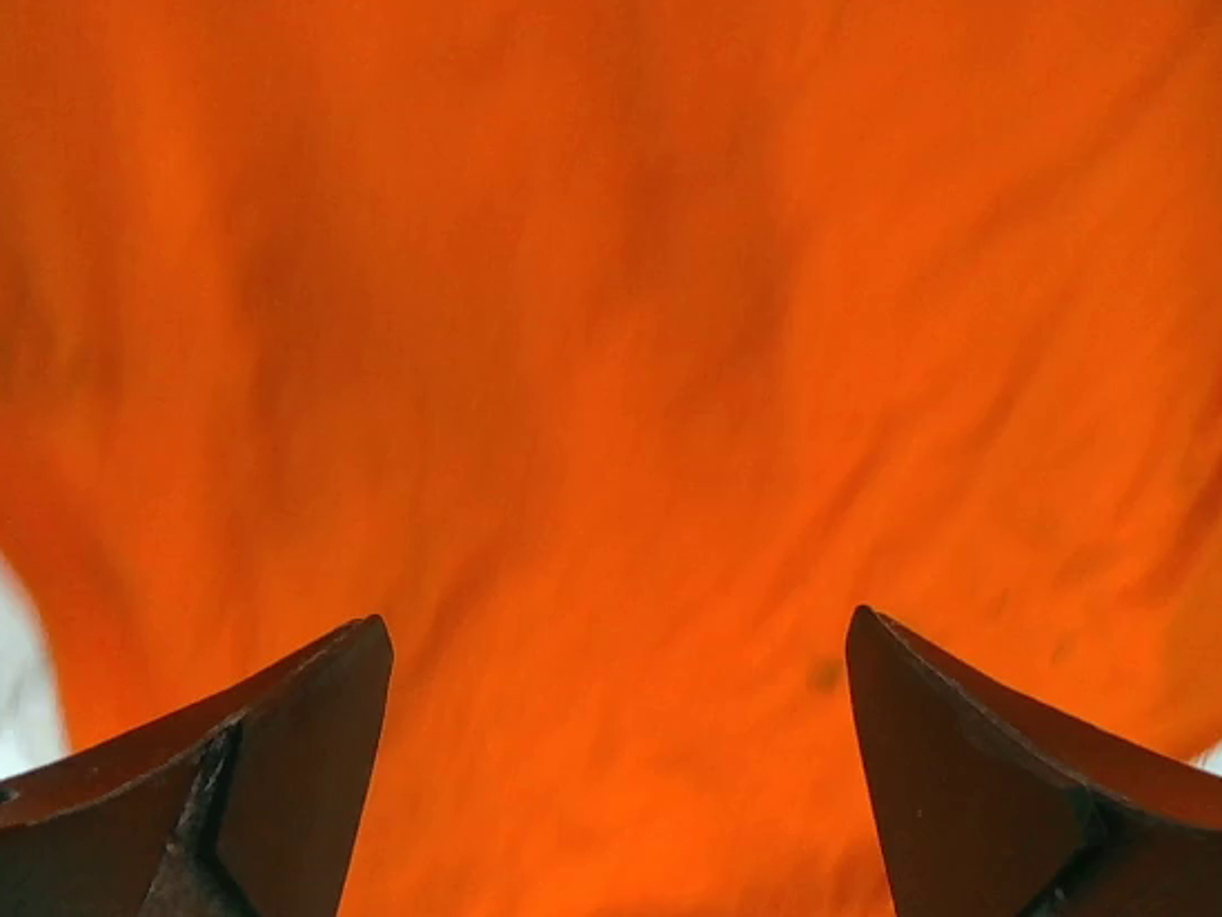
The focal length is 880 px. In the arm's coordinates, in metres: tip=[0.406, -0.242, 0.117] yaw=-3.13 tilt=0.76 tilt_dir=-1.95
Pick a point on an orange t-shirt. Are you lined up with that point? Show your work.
Orange t-shirt: pixel (597, 337)
Going straight down, the gripper lands at: (495, 535)
Error right in the image ≈ 0.030 m
Error up in the image ≈ 0.054 m
Image right, in the arm's axes = (cos(yaw), sin(yaw)) = (cos(-3.13), sin(-3.13)) = (-1.000, -0.012)
Image up, in the arm's axes = (-sin(yaw), cos(yaw)) = (0.012, -1.000)
Move = error right * image right + error up * image up = 0.030 * (-1.000, -0.012) + 0.054 * (0.012, -1.000) = (-0.029, -0.054) m
New position = tip + move = (0.406, -0.242) + (-0.029, -0.054) = (0.377, -0.296) m
Length of the move = sqrt((-0.029)^2 + (-0.054)^2) = 0.061 m
Lined up (within 0.02 m)? 0.061 >= 0.02, so no
